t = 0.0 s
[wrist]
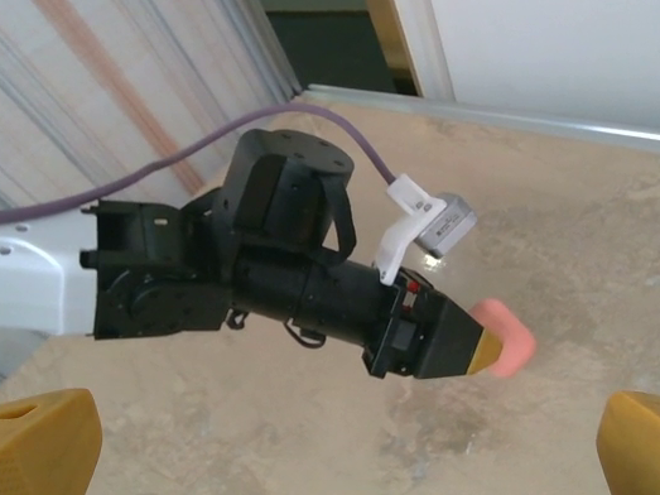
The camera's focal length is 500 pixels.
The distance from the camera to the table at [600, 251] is 45.8 cm.
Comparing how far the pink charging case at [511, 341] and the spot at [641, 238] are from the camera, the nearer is the pink charging case at [511, 341].
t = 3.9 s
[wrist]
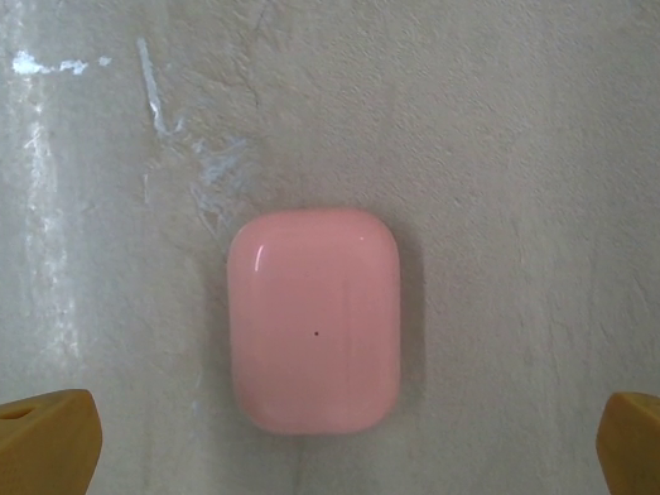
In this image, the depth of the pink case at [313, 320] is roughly 13.1 cm.
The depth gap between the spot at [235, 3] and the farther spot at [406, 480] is 2.0 cm.
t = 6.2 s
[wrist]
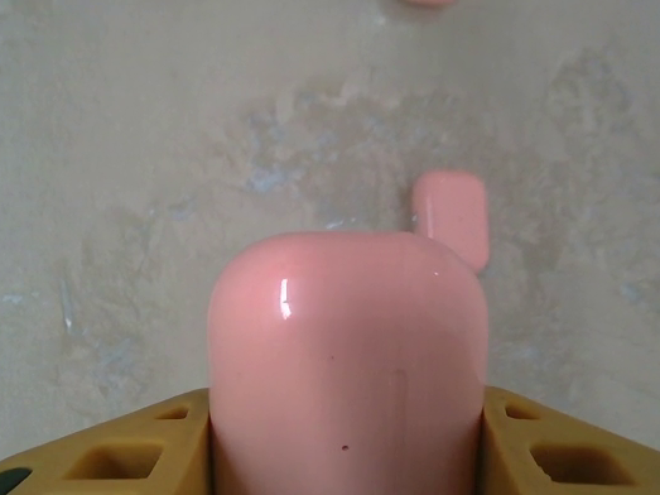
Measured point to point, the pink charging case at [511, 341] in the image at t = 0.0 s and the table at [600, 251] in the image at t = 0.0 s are 16.4 cm apart.
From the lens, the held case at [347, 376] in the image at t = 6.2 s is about 7.2 cm away.
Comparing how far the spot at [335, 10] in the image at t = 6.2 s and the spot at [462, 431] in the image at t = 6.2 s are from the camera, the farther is the spot at [335, 10] in the image at t = 6.2 s.
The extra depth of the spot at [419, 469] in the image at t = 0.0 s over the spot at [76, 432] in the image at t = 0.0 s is 31.0 cm.
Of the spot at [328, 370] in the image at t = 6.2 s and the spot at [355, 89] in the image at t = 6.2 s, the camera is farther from the spot at [355, 89] in the image at t = 6.2 s.
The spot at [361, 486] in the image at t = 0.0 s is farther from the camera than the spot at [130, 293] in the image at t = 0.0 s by 13.0 cm.
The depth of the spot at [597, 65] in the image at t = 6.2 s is 35.5 cm.
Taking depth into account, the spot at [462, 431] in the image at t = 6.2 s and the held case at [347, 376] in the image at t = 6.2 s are 2.2 cm apart.
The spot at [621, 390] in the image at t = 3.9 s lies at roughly 15.3 cm from the camera.
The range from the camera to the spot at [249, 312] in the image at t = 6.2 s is 7.4 cm.
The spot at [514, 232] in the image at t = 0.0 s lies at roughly 51.0 cm from the camera.
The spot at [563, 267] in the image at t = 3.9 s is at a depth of 14.7 cm.
